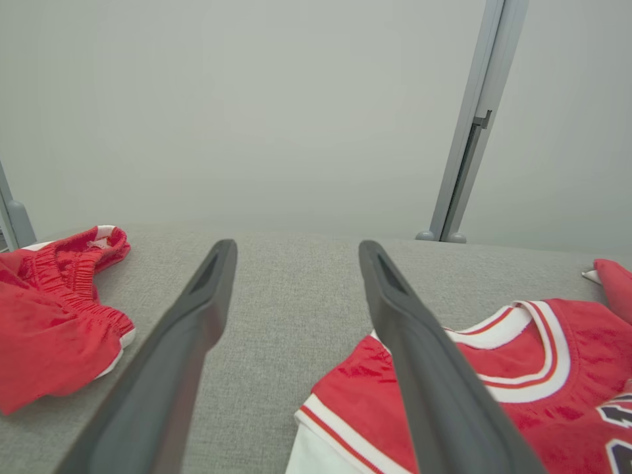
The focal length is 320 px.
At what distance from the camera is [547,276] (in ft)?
1.18

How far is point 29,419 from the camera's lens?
7.07 inches

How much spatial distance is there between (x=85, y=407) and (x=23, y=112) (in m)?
0.73

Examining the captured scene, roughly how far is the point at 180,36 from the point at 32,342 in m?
0.57

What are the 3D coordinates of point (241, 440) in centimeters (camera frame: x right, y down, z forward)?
(-4.2, 11.5, 18.1)

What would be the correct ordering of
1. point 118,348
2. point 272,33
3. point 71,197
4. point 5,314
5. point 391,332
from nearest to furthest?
point 391,332
point 5,314
point 118,348
point 272,33
point 71,197

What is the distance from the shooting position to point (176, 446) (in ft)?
0.20

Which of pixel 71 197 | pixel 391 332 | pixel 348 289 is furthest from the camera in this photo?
pixel 71 197

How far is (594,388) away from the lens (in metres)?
0.21

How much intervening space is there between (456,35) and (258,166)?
43.0 centimetres

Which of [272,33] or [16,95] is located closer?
[272,33]

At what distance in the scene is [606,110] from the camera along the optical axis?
585 mm

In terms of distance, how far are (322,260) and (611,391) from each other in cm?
25.0

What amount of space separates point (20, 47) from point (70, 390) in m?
0.73

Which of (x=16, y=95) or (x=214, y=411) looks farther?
(x=16, y=95)

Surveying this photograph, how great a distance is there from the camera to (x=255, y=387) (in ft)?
0.69

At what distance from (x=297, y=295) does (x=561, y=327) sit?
8.34 inches

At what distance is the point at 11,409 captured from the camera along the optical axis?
16.1cm

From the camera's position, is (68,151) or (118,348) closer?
(118,348)

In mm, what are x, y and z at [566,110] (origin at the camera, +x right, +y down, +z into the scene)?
(467, -235, 589)

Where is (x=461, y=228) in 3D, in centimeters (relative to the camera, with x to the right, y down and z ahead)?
(32.1, -1.9, 71.6)

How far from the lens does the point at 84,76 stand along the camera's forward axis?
0.59 m

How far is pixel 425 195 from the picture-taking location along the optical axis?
680 mm
